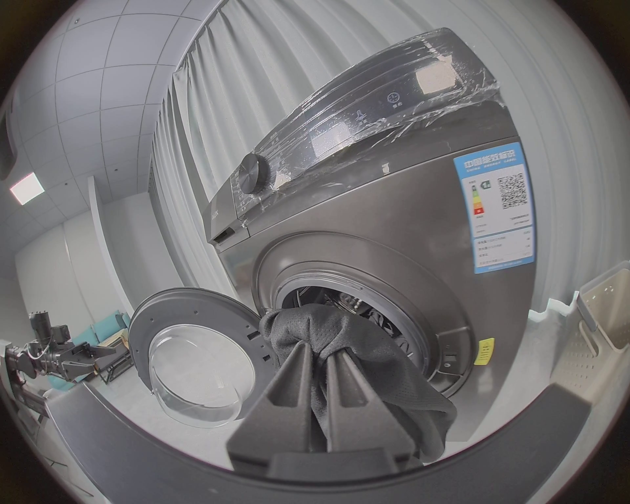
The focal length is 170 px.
Question: How far is pixel column 441, row 240 to pixel column 276, row 177? Give it in millimeters. Number only.
Answer: 204

Question: Distance from camera: which is greater, pixel column 246, row 141 or pixel column 423, row 362?
Answer: pixel column 246, row 141

Question: camera to pixel column 276, row 177 distance pls
Give it in millimeters. Number only.
Answer: 209

Question: Need depth of pixel column 441, row 240 from the camera. Give it in millimeters. Number only.
Answer: 140

Question: Find out if pixel column 263, row 183 is farther than 110 mm from the camera
Answer: Yes.

Question: Assess if pixel column 203, row 188 is at a larger distance from the camera than pixel column 435, row 136.
Answer: Yes.

